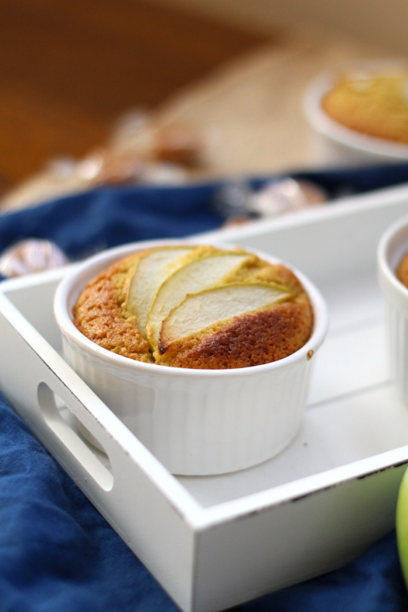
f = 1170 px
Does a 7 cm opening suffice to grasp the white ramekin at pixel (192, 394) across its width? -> No
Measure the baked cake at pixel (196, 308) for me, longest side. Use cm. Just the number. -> 8.3
